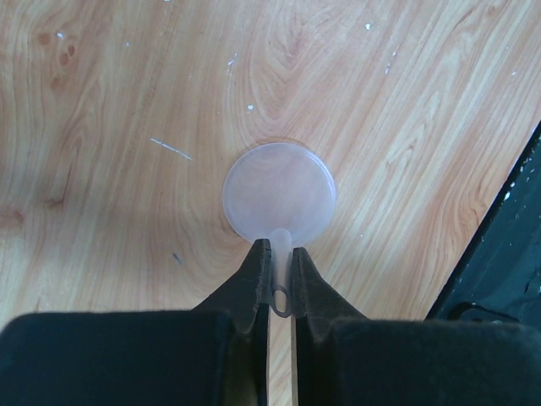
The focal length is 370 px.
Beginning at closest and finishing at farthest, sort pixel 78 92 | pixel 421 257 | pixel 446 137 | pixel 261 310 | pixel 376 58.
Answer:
pixel 261 310, pixel 78 92, pixel 376 58, pixel 446 137, pixel 421 257

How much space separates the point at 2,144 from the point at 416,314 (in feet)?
0.906

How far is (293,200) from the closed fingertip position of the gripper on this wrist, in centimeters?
7.1

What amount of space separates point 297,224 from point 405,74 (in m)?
0.107

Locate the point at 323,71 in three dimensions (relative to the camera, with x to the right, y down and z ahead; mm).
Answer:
(29, -71, 197)

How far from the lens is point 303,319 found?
0.248 feet

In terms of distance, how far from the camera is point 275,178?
0.688 feet

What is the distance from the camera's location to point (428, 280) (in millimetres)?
259

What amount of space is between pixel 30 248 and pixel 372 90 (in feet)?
0.672

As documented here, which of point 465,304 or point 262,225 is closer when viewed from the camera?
point 262,225

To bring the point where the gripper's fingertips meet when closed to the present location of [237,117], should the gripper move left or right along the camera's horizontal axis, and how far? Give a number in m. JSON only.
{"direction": "left", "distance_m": 0.023}

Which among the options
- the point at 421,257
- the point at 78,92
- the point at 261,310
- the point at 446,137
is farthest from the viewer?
the point at 421,257

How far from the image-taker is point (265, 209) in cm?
21.4

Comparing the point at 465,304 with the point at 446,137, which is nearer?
the point at 446,137

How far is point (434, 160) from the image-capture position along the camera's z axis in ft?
0.746

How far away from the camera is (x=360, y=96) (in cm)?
20.5

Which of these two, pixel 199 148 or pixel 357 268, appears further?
pixel 357 268

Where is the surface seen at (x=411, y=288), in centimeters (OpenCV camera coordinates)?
(10.2, 6.2, 25.8)

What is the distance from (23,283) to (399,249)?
0.744ft

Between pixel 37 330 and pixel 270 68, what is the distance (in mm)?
178

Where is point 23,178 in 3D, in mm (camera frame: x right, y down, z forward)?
(-123, -12, 185)

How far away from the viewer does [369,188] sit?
0.738 ft

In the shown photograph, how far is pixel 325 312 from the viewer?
0.263 ft

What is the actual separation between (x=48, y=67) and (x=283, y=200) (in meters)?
0.133

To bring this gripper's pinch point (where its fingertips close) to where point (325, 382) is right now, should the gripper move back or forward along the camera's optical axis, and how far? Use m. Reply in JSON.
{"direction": "back", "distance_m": 0.102}

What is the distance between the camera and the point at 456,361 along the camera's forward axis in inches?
1.22

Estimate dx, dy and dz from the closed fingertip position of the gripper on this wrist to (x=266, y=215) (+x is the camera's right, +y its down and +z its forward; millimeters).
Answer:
(-7, -13, 67)
